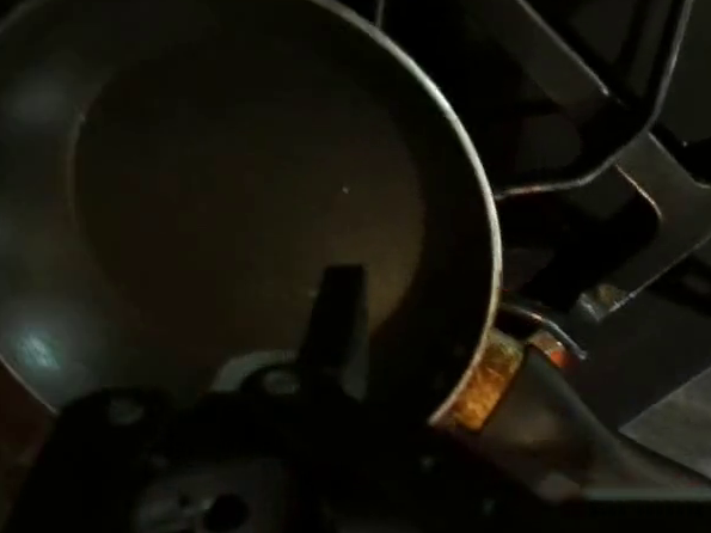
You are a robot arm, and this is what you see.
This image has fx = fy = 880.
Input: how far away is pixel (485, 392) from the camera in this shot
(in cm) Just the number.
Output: 31.3
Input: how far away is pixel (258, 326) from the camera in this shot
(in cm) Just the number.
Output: 36.6
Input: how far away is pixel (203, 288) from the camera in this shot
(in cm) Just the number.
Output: 36.3
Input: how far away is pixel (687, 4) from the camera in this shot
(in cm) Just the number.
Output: 27.5
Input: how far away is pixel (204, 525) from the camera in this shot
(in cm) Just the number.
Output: 11.9
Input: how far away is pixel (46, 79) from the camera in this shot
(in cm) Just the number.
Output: 31.8
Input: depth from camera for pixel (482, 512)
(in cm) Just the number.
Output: 8.6
